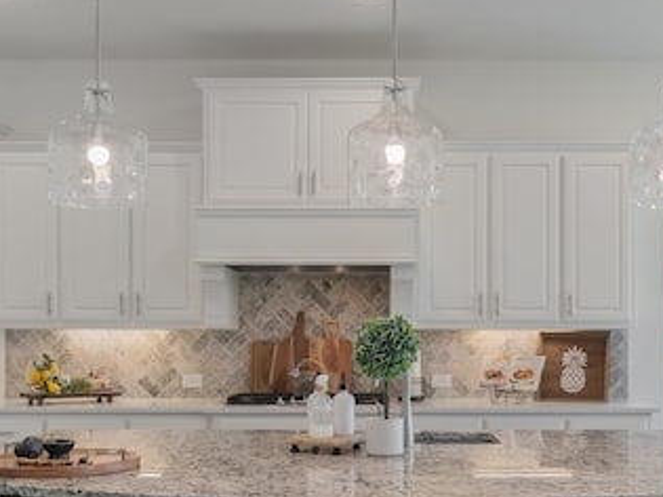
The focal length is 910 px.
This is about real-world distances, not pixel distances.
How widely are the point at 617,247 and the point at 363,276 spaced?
1.47 metres

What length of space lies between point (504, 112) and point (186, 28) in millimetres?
1883

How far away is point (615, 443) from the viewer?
3.04 m

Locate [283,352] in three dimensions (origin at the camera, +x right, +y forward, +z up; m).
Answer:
(-0.28, 5.26, -0.61)

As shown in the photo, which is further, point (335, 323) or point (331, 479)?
point (335, 323)

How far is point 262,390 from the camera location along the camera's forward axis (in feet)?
17.3

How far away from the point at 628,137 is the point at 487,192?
3.30 feet

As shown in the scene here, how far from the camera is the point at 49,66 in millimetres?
5608

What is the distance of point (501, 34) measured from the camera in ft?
16.2

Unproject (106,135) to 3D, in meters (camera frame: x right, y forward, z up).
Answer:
(-0.74, 3.09, 0.37)

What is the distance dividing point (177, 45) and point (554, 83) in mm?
2202

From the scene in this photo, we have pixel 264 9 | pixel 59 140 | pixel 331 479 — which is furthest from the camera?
pixel 264 9

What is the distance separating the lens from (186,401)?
5188mm

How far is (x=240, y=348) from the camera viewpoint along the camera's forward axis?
5.41 metres

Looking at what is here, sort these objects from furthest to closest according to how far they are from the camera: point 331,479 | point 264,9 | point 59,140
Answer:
point 264,9, point 59,140, point 331,479

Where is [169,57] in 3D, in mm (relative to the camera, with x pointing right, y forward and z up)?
(-947, 5509, 1113)

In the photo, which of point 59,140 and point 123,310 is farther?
point 123,310

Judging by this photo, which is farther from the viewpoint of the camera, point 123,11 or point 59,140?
point 123,11

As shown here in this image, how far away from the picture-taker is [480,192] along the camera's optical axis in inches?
198

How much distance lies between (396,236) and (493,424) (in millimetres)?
1133

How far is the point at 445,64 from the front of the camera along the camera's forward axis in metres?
5.45

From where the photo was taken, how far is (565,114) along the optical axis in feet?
17.7

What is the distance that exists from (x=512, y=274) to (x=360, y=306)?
939 millimetres
